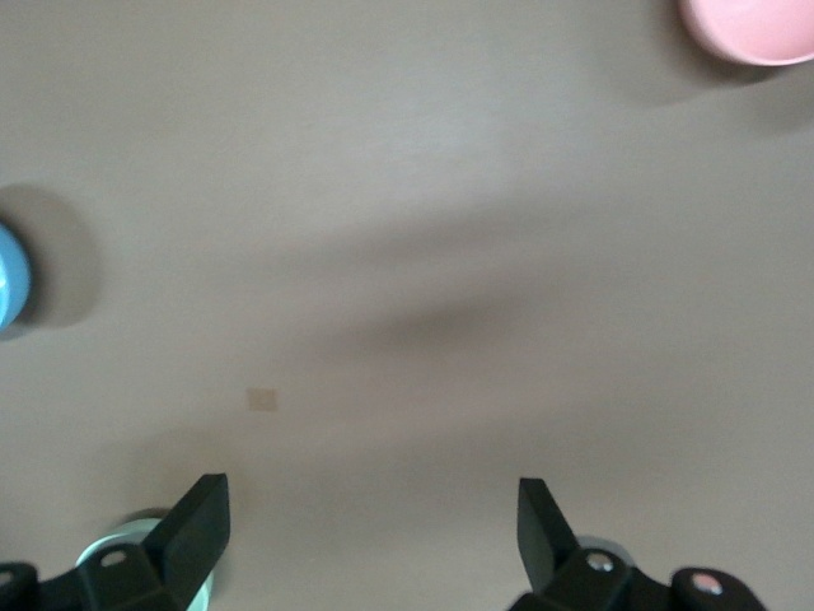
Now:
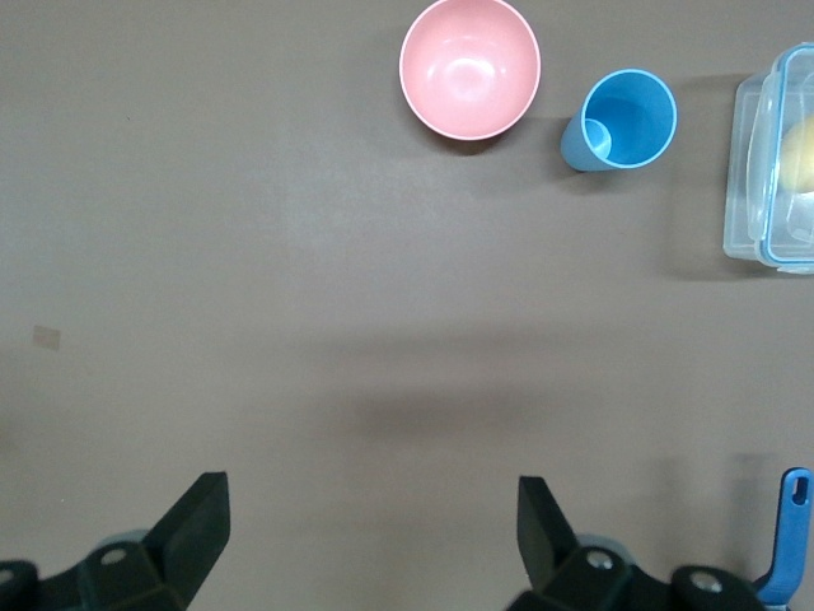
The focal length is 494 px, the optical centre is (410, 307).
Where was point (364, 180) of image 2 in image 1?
[616, 144]
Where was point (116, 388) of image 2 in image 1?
[348, 440]
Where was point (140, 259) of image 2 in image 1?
[352, 292]
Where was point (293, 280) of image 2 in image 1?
[539, 284]
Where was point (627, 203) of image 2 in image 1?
out of view
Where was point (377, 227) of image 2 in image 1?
[637, 201]
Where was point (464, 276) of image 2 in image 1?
[752, 242]
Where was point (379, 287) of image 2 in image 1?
[646, 273]
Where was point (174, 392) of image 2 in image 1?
[415, 434]
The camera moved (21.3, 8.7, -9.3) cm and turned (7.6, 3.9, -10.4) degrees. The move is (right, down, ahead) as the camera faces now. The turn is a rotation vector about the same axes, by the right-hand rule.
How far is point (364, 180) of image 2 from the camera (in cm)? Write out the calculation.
Same point in image 1: (616, 144)
Lens distortion: small
Without the rotation = (616, 144) rotated by (-7.6, -3.9, 10.4) degrees = (591, 251)
Disparity in x = 591 − 364 = 227 px
Pixels from centre = 591 − 410 = 181 px
Depth = (focal length × move right − pixels from centre × move ahead) / disparity = (494 × 21.3 − 181 × (-9.3)) / 227 = (10522.2 − (-1683.3)) / 227 = 12205.5 / 227 = 53.8 cm
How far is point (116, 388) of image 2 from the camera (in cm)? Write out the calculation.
Same point in image 1: (348, 440)
Lens distortion: small
Without the rotation = (348, 440) rotated by (-7.6, -3.9, 10.4) degrees = (279, 498)
Disparity in x = 279 − 116 = 163 px
Pixels from centre = 279 − 410 = -131 px
Depth = (focal length × move right − pixels from centre × move ahead) / disparity = (494 × 21.3 − (-131) × (-9.3)) / 163 = (10522.2 − 1218.3) / 163 = 9303.9 / 163 = 57.1 cm
